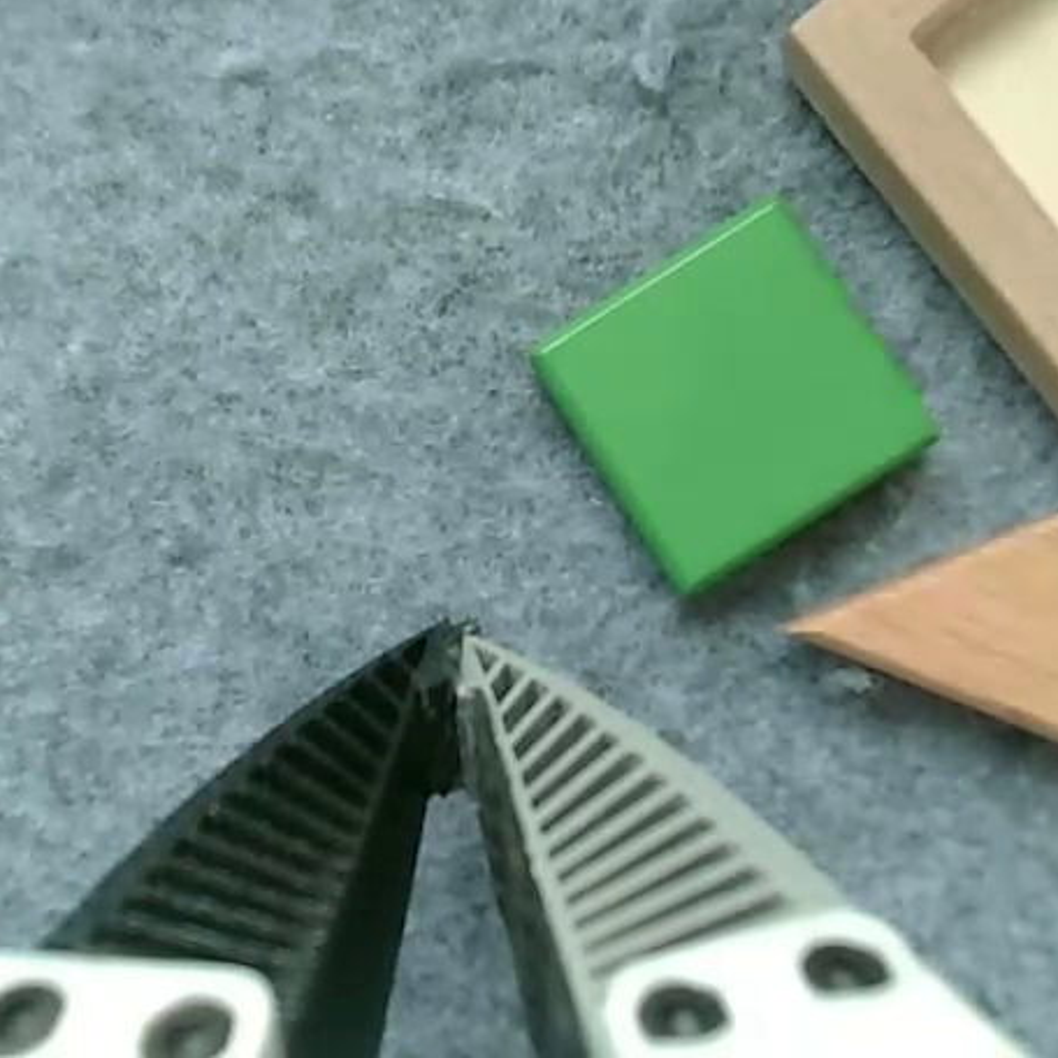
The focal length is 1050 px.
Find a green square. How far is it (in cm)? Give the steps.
Pixel: (736, 393)
Endpoints: (604, 479), (859, 314)
Size in the image = √((859 − 604)² + (479 − 314)²) = 304 px
Real size ≈ 3.5 cm
Distance = focal length × real size / size in the image = 1050 × 3.5 / 304 = 12.1 cm
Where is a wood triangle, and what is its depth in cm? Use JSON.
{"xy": [998, 646], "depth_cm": 11.7}
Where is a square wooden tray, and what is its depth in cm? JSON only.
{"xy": [998, 212], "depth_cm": 12.1}
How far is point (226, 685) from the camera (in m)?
0.14
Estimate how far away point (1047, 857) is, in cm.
12.5
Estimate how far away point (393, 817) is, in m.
0.10
